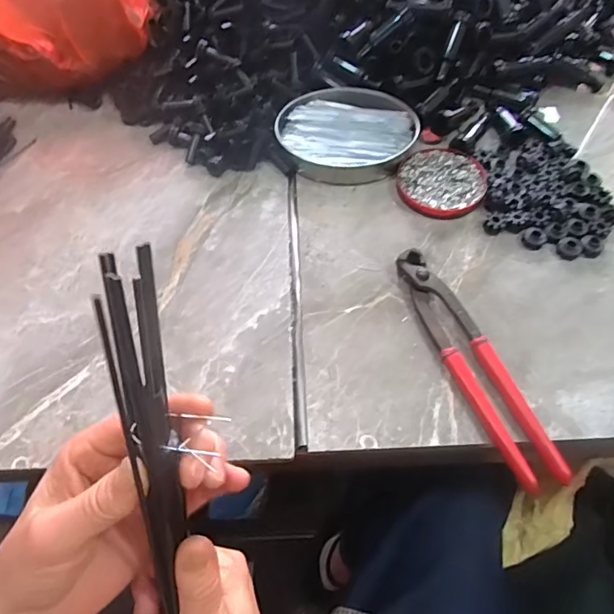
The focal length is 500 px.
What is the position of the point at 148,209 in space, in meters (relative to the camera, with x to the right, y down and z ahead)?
(-0.148, -0.091, 0.469)

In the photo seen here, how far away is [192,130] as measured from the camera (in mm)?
497

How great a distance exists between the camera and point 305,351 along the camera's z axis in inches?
15.43

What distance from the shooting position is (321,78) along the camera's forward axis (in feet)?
1.688

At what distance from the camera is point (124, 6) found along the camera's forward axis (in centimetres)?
49.6

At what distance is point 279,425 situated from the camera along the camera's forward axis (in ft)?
1.192

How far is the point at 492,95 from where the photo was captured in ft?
1.740

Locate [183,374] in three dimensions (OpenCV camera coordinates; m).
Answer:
(-0.094, 0.052, 0.383)

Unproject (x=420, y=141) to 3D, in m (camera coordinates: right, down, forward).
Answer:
(0.115, -0.168, 0.508)

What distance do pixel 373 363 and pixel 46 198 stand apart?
1.132 ft

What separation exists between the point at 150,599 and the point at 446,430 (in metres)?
0.217

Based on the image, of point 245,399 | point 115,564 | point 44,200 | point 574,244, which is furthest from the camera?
point 44,200

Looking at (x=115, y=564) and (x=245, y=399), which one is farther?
(x=245, y=399)

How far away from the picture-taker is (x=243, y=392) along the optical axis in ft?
1.236

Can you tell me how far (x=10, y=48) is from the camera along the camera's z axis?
1.639 feet

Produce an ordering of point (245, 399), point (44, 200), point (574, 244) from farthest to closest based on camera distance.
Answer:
point (44, 200)
point (574, 244)
point (245, 399)

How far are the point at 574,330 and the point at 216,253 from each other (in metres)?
0.302

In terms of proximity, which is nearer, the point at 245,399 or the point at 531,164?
the point at 245,399

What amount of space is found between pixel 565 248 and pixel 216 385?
0.316 metres

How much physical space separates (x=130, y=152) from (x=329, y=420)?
1.115 ft

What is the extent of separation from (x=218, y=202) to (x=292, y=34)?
0.652 ft

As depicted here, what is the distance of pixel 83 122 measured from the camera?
0.531m

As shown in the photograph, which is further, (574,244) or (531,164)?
(531,164)
